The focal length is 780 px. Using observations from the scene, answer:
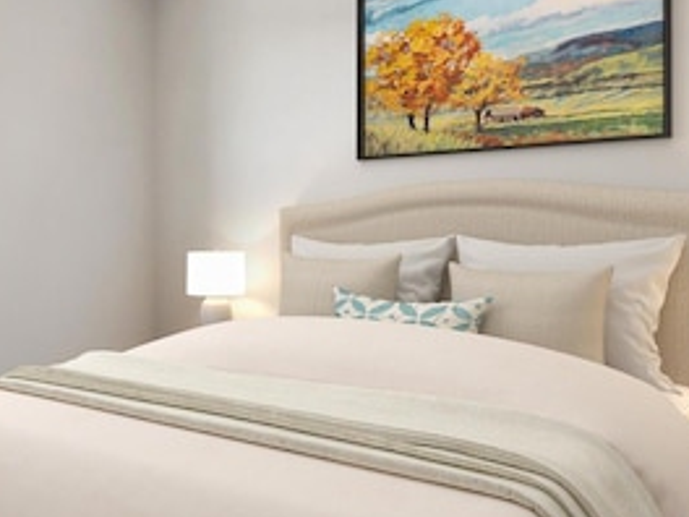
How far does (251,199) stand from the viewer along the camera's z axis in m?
3.90

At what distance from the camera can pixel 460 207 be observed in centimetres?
316

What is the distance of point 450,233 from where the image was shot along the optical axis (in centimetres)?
316

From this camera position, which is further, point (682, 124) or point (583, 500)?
point (682, 124)

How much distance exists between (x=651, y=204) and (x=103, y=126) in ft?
8.55

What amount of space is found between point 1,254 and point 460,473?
8.90ft

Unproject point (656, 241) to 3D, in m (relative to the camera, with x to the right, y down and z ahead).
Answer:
(1.01, -0.06, 2.68)

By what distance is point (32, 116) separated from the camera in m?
3.54

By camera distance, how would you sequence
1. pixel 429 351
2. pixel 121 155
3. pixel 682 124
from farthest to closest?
1. pixel 121 155
2. pixel 682 124
3. pixel 429 351

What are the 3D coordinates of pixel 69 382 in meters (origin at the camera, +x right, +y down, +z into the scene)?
(-0.75, 0.34, 2.07)

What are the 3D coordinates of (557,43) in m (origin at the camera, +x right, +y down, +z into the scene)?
(0.80, -0.82, 3.03)

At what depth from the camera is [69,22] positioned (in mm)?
3704

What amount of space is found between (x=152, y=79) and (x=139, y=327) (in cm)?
138

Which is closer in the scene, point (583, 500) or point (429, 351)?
point (583, 500)

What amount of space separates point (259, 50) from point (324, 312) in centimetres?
158

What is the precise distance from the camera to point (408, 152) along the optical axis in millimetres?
3387

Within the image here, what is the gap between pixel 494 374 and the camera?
1980mm

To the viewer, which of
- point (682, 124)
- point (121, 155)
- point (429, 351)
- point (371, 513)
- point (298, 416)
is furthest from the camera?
point (121, 155)

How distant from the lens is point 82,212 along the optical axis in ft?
12.5

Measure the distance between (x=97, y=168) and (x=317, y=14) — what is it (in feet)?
4.44

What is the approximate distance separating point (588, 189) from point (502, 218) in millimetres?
325

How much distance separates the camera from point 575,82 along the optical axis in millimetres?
2998

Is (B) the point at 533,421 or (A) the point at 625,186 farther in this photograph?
(A) the point at 625,186
